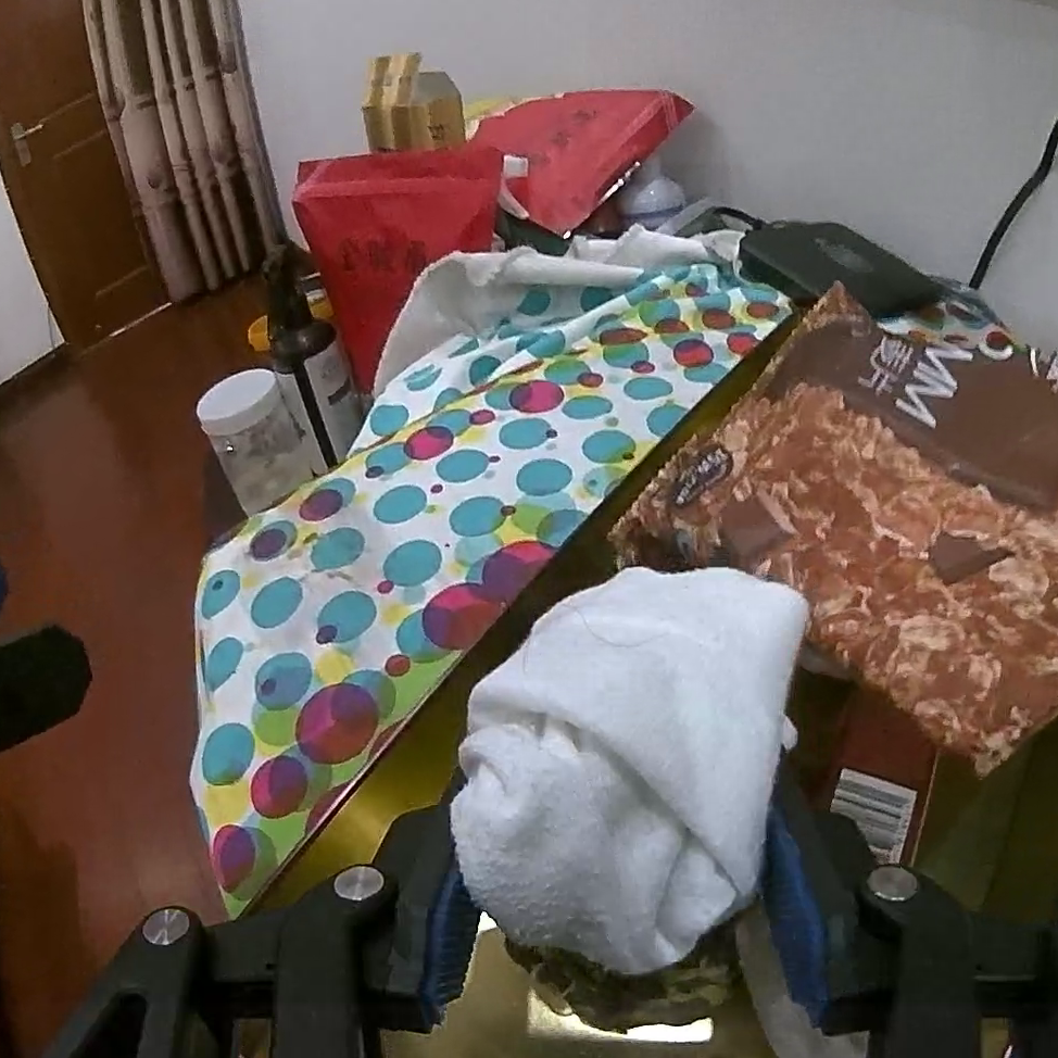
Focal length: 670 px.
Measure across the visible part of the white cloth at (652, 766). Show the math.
True span ≈ 4.5 cm
Endpoints: (469, 732), (771, 789)
Apparent span = √((771 − 469)² + (789 − 732)²) = 307 px
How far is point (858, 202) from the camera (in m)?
0.421
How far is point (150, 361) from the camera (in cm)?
175.1
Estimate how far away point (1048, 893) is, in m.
0.118
